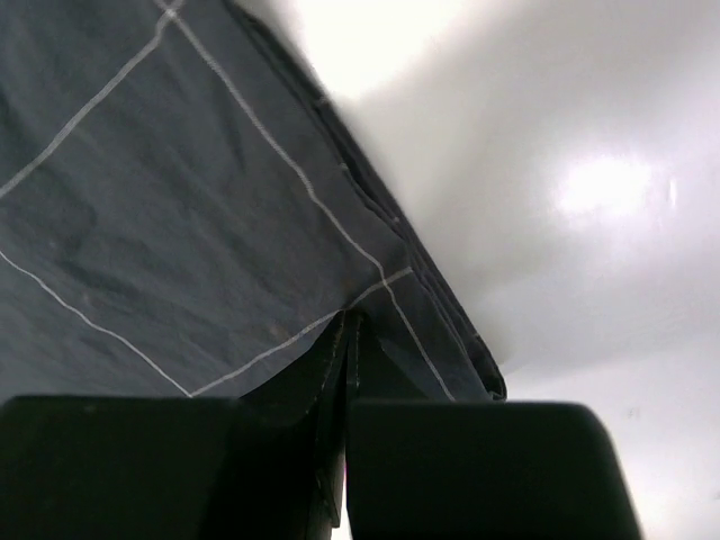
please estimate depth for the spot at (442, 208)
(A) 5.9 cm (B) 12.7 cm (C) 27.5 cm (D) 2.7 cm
(B) 12.7 cm

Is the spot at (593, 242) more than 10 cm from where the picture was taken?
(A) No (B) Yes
(B) Yes

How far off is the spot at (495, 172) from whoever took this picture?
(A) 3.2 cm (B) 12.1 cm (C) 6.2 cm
(B) 12.1 cm

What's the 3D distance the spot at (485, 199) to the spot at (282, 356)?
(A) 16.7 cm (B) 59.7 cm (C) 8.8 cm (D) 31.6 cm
(C) 8.8 cm

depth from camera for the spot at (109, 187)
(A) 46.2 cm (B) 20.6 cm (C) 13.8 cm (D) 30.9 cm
(C) 13.8 cm

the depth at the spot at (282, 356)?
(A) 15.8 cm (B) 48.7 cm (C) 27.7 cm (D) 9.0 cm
(A) 15.8 cm

